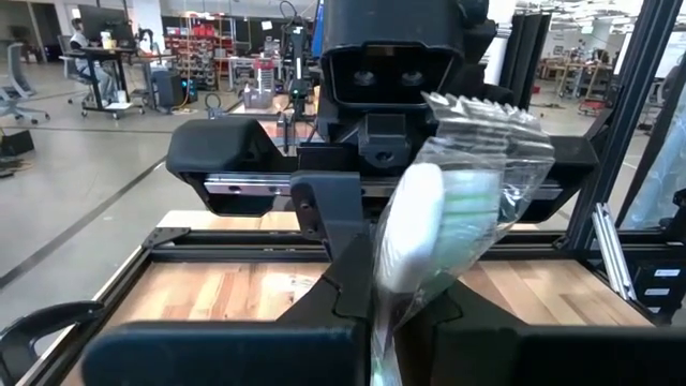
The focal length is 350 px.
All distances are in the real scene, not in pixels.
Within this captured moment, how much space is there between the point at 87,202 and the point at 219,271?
2832 millimetres

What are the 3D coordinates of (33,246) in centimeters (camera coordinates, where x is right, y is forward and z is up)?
(-191.8, 211.4, -30.9)

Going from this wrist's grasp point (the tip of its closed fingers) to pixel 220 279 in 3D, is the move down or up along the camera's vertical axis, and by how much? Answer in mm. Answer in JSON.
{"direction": "down", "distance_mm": 106}

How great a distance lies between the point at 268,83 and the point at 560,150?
203.2cm

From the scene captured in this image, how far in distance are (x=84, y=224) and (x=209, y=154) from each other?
284.2 centimetres

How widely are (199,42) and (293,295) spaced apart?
16.826 feet

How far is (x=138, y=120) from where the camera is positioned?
489.8cm

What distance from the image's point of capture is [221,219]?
2.197 feet

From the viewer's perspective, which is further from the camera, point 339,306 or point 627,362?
point 339,306

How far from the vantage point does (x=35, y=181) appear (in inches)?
119.08

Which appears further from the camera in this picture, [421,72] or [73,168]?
[73,168]

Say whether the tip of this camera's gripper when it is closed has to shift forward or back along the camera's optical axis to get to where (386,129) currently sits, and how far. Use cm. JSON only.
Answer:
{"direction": "forward", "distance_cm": 4.6}

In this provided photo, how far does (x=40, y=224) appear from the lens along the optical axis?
235.5 cm

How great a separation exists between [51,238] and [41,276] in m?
0.467

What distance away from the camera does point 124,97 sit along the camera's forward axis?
512.3 centimetres

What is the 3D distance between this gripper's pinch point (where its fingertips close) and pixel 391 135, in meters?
0.065

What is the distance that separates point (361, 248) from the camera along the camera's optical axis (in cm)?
9.4

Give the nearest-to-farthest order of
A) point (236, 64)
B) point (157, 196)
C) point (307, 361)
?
1. point (307, 361)
2. point (157, 196)
3. point (236, 64)

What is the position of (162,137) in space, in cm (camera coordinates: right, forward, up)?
(-236.5, 446.7, 75.2)

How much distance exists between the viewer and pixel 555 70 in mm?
4575

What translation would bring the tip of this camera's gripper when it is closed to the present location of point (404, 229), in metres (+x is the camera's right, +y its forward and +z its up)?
(0.002, -0.041, 0.012)

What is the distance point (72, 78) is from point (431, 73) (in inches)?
255.99

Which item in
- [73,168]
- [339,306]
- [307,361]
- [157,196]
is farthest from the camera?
[73,168]

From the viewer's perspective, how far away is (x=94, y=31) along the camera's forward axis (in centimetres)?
451.2

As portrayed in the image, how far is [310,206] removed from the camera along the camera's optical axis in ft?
0.500

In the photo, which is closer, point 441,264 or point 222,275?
point 441,264

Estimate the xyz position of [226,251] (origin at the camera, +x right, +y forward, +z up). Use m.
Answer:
(-0.193, 0.564, -0.090)
